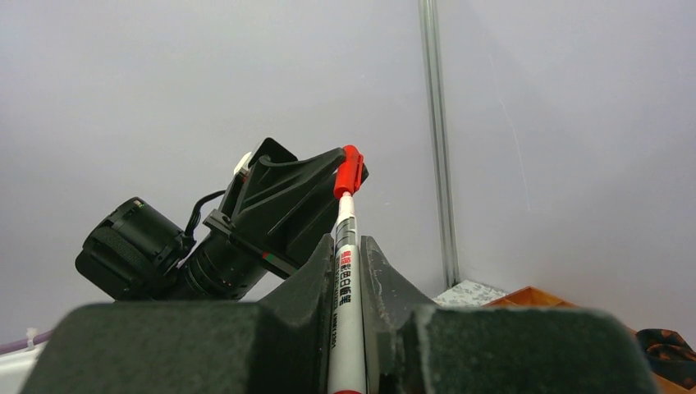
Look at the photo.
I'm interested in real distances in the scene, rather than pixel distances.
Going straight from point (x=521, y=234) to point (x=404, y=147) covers 0.348 metres.
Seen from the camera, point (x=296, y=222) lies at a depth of 0.235 metres.
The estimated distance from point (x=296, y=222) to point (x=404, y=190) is 0.692 metres.
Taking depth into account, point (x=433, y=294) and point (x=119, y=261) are 0.884 metres apart.
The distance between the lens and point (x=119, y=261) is 0.258 metres.
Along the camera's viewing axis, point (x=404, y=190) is 0.904 metres out.
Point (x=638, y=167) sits 0.616 metres from the camera.
